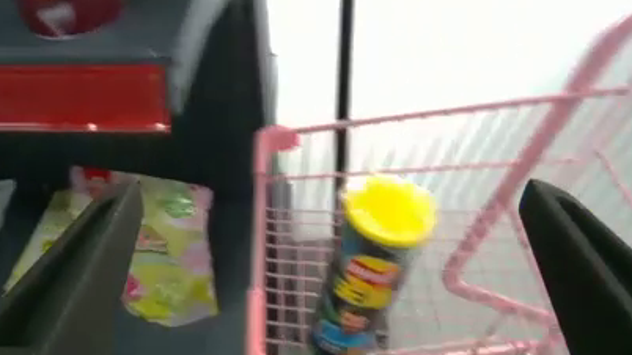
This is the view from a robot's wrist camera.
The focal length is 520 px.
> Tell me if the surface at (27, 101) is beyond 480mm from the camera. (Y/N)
N
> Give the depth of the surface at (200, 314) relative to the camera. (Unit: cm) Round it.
Approx. 64cm
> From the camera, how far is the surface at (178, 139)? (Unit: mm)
Approx. 732mm
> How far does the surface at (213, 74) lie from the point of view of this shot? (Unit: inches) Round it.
Approx. 26in
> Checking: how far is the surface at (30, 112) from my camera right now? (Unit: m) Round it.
Approx. 0.32m
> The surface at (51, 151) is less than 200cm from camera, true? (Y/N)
Y
